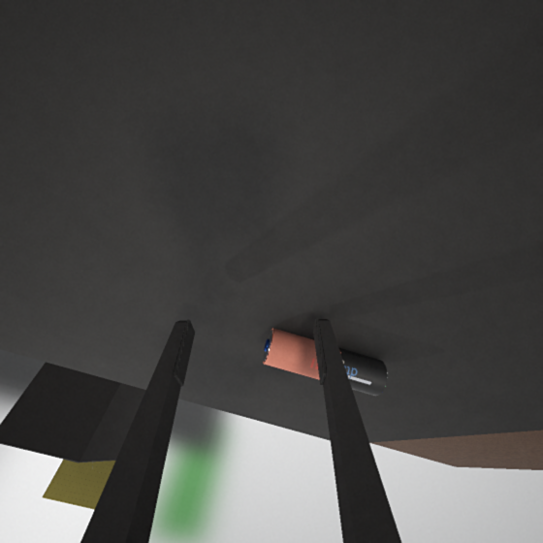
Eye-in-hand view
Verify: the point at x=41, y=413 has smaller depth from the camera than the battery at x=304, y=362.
Nope.
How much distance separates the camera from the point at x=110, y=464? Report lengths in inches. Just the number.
67.4
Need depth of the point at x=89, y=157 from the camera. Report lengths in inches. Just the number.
3.5
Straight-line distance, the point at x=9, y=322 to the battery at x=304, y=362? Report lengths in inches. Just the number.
12.3
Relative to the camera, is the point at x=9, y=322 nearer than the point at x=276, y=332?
Nope.
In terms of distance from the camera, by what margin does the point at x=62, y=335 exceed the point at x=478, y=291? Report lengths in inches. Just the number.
6.6
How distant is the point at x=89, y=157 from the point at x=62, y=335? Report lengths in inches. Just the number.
10.2
